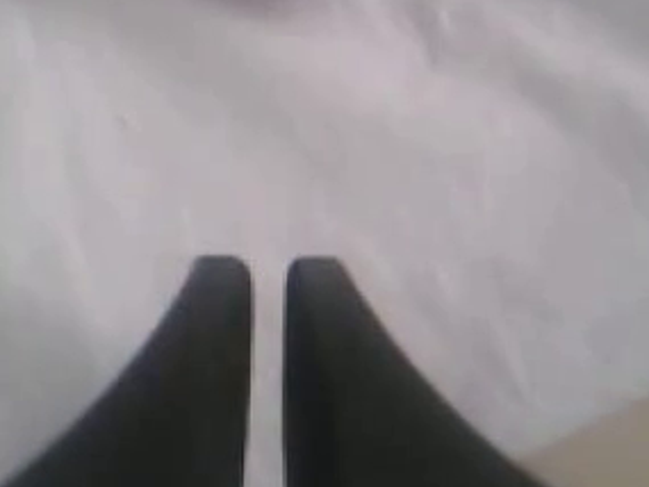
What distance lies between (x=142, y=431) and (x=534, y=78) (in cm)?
20.7

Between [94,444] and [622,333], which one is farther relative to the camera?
[622,333]

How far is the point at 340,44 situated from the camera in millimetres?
255

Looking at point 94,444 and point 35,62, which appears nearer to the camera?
point 94,444

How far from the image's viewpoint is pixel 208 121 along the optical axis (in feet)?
0.790

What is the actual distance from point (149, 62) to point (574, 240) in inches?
4.55

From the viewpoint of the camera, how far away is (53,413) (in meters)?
0.225

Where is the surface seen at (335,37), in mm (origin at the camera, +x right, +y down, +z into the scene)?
(3, -47, 255)

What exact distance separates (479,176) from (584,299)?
41 millimetres

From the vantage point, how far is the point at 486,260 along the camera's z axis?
0.269 metres

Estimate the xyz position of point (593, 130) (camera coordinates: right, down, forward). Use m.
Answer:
(0.068, -0.029, 0.285)

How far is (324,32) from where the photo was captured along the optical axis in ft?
0.832

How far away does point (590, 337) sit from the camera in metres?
0.282

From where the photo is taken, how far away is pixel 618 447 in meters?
0.284

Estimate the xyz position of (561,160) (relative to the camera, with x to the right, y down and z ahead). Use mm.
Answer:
(59, -21, 280)

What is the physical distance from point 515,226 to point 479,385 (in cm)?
3.9

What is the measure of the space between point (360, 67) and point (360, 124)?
0.044 feet

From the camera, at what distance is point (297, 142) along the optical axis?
0.250 m

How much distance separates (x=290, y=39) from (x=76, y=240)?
66 millimetres

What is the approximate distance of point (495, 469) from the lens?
3.32 inches
